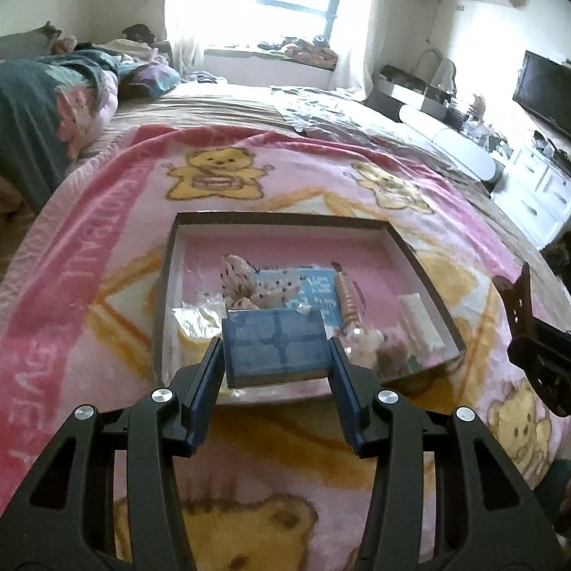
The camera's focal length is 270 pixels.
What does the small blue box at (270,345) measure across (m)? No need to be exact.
0.04m.
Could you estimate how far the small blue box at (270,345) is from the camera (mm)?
104mm.
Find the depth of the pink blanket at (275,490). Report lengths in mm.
157mm.
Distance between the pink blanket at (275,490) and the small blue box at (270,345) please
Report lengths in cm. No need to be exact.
14cm.
